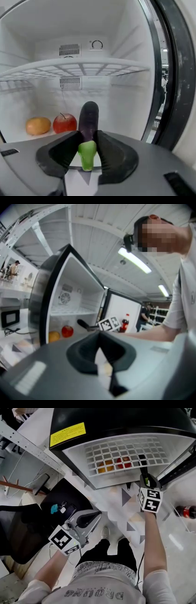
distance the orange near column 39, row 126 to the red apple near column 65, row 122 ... 101 mm
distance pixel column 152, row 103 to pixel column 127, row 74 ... 89 mm
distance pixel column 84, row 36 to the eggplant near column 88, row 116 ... 314 mm
